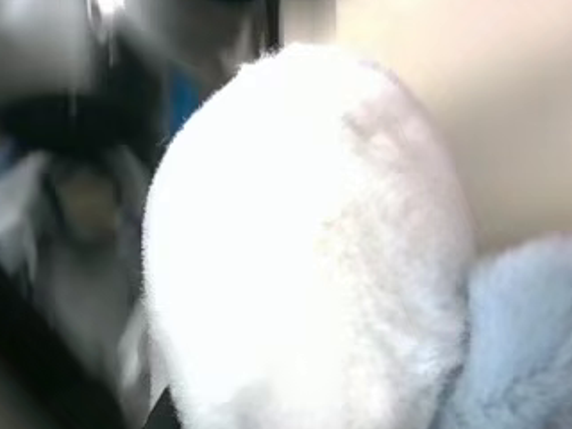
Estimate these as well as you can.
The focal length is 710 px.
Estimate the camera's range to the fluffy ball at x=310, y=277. It's about 6.2cm away.
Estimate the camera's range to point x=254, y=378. It's about 6.1cm away.
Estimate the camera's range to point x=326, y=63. It's about 7.4cm away.
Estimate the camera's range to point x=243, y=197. It's about 6.5cm away.
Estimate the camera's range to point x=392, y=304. It's about 6.1cm away.
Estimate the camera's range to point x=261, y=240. It's about 6.3cm away.
